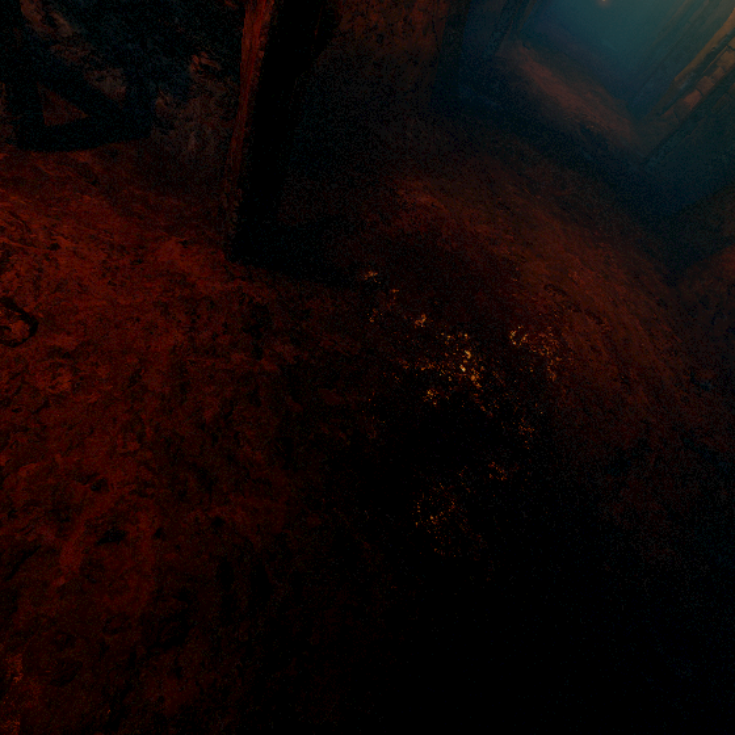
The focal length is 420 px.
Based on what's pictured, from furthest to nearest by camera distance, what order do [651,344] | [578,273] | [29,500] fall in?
[578,273]
[651,344]
[29,500]

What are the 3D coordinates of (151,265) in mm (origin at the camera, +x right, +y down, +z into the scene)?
(-1324, -622, 2582)

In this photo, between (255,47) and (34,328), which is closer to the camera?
(255,47)

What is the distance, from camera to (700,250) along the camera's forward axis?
20.5 ft

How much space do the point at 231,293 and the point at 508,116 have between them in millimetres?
6767

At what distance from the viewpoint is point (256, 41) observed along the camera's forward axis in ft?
6.00

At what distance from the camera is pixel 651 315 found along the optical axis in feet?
16.1

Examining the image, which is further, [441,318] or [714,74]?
[714,74]

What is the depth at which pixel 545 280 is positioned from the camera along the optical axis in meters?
4.32

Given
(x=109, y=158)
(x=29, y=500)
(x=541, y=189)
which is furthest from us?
(x=541, y=189)

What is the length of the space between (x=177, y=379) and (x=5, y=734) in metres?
1.41

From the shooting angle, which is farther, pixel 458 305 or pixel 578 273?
pixel 578 273

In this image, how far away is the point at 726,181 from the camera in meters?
7.14

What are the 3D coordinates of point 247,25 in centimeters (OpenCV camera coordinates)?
(-57, -162, 202)

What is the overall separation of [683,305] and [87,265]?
6.36 metres

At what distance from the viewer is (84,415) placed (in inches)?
78.3

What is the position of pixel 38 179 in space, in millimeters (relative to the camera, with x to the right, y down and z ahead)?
(-2034, -1164, 2612)

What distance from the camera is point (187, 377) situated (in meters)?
2.25

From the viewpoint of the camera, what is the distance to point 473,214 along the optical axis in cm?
467

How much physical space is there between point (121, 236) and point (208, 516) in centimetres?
190

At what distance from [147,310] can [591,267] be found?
487 centimetres

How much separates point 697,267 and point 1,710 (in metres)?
7.21

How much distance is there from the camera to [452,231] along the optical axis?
4076 millimetres
